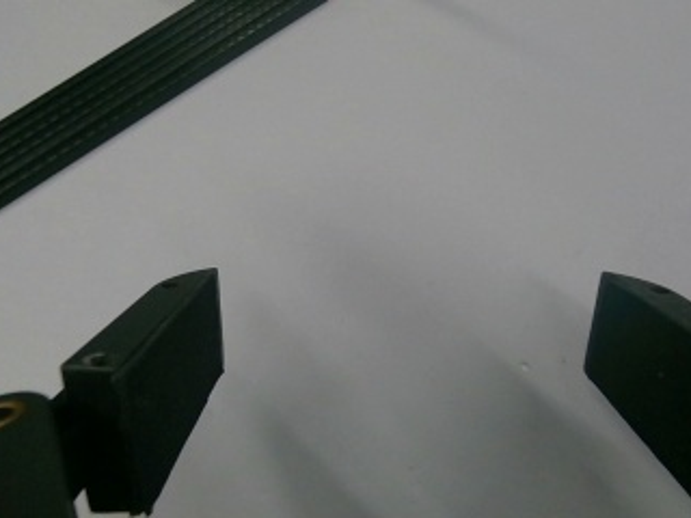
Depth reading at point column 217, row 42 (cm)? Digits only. 18.4
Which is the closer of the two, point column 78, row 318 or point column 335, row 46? point column 78, row 318
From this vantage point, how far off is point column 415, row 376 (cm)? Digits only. 11.7
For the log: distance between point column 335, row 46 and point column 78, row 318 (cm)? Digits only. 13.4
